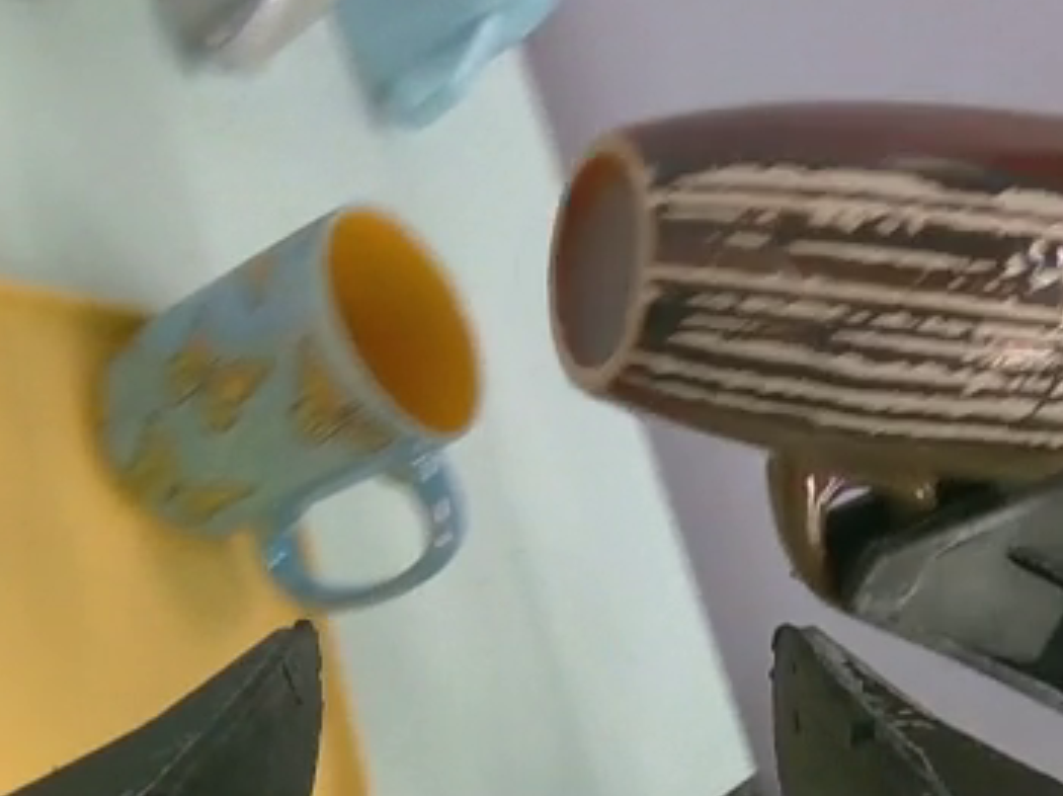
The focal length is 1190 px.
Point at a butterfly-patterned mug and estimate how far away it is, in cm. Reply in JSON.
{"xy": [314, 375], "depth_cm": 37.0}
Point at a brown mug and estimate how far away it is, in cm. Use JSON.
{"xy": [900, 299], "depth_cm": 18.1}
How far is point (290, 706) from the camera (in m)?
0.13
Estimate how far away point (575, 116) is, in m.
0.95
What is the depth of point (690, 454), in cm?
90.9
